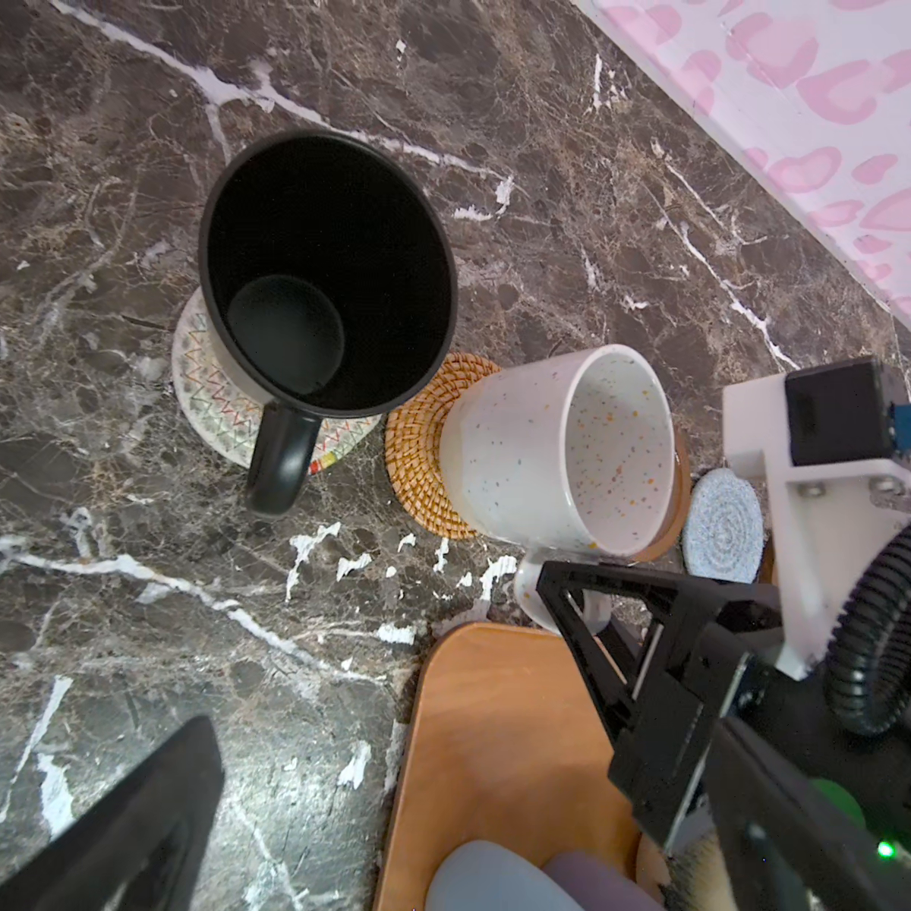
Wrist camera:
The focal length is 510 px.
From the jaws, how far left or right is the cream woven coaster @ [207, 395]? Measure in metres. Left by 0.119 metres
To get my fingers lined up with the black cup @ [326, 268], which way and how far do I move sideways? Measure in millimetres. Left by 63 millimetres
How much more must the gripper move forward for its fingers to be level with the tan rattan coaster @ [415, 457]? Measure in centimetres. 20.0 centimetres
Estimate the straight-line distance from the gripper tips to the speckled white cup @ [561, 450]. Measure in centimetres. 13.1 centimetres
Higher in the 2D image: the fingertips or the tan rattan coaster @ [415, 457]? The tan rattan coaster @ [415, 457]
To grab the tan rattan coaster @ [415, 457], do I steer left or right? Left
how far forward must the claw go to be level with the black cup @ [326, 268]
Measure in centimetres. 19.1 centimetres
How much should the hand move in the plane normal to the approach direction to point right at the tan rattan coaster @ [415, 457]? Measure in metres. Left by 0.026 metres; down by 0.046 metres
